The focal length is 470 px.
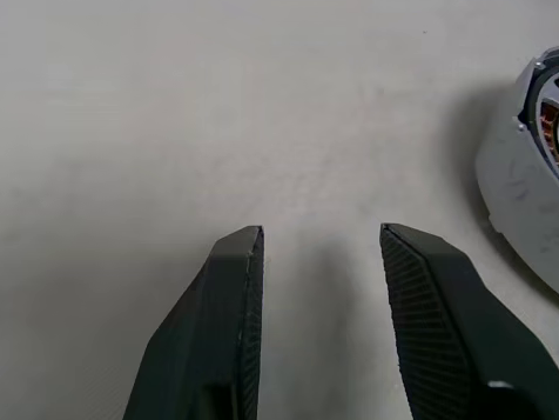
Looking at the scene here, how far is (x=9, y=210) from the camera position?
0.119 metres

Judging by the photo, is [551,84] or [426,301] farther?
[551,84]

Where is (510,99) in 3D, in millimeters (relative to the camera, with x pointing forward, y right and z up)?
(140, 70, 34)

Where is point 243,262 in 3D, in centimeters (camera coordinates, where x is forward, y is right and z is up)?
(7.9, -0.6, -0.9)

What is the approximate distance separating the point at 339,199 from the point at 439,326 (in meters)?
0.072

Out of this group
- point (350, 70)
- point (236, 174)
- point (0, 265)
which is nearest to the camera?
point (0, 265)

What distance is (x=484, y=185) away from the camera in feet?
0.461

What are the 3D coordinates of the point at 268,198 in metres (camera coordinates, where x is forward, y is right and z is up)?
(0.134, -0.003, 0.003)

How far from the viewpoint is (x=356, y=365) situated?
0.109m

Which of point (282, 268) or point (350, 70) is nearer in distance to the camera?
point (282, 268)

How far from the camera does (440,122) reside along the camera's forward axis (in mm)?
163

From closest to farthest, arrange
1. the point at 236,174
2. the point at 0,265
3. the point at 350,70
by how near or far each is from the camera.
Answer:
the point at 0,265 → the point at 236,174 → the point at 350,70

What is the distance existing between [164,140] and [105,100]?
2.5 centimetres

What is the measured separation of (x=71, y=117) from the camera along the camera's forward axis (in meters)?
0.138

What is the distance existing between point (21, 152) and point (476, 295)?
0.400 feet

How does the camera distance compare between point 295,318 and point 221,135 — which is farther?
point 221,135

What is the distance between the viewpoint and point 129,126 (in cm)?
13.9

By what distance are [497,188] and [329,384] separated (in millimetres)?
75

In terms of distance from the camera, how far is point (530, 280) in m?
0.136

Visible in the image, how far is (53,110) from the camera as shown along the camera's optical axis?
138 millimetres

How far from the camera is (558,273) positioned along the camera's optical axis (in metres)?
0.125

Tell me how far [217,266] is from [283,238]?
50 mm
